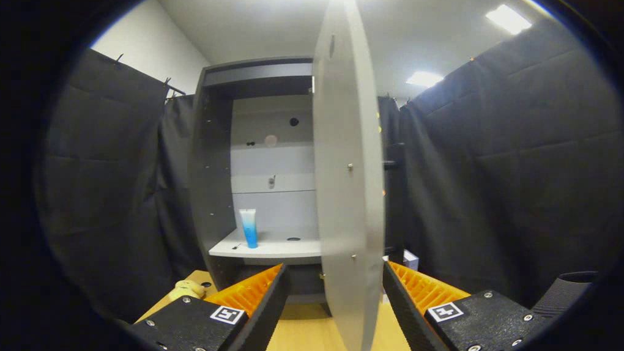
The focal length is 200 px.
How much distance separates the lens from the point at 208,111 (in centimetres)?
53.4

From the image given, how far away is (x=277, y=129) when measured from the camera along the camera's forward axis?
752 mm

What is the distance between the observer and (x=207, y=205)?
543 millimetres

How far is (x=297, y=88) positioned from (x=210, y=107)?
0.304 m

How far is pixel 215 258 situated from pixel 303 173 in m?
0.484

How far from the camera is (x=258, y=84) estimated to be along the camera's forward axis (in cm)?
53.5

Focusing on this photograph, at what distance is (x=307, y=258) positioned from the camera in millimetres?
713

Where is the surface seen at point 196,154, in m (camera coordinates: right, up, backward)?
(-0.334, 0.068, -0.491)

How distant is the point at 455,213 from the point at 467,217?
7.6 centimetres

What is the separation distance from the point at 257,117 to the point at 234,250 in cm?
56.9

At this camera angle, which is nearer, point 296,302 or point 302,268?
point 296,302

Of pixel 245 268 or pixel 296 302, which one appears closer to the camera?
pixel 296 302

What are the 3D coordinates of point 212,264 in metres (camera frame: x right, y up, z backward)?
(-0.326, -0.315, -0.502)

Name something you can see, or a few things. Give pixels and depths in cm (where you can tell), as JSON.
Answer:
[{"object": "lone grey cabinet", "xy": [260, 167], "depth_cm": 75.3}, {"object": "pale wooden table", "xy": [310, 350]}, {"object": "plain white wall", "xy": [150, 44]}, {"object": "cabinet door", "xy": [346, 198]}]

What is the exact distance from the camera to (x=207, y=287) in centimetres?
62.3

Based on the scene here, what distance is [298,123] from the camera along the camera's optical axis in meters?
0.755

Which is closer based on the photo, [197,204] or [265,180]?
[197,204]

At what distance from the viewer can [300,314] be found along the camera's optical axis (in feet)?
1.682
